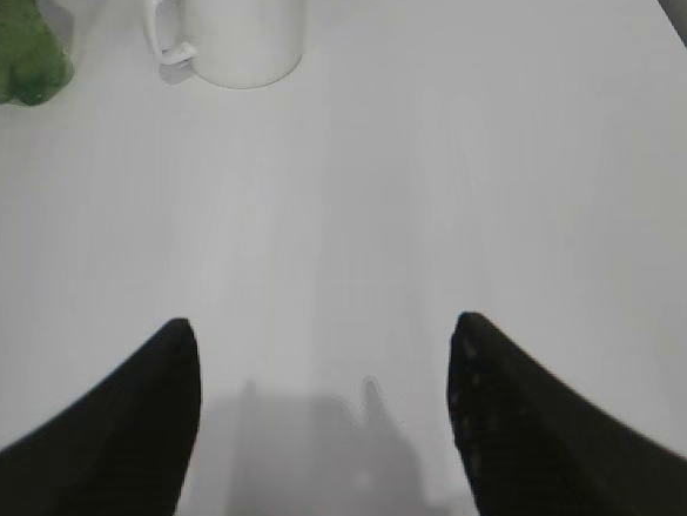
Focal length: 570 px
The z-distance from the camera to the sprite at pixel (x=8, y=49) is 14.4 inches.
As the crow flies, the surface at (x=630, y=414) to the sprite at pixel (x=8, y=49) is 16.4 inches.
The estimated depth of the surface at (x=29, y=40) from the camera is 14.6 inches.
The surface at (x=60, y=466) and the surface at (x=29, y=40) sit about 15.0 inches from each other.
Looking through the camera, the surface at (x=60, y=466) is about 2.8 inches away.
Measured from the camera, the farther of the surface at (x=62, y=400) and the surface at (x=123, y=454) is the surface at (x=62, y=400).
